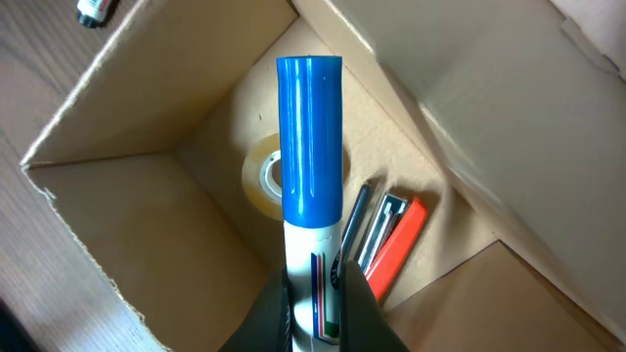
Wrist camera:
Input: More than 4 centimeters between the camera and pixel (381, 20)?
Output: Yes.
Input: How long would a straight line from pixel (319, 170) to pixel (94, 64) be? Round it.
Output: 10 centimeters.
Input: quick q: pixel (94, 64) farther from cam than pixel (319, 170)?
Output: Yes.
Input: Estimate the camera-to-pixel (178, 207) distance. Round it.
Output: 20 centimeters.
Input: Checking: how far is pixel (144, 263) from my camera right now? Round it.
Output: 15 centimeters.
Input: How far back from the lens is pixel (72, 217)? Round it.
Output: 14 centimeters.
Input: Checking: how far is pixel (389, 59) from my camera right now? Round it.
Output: 10 centimeters.
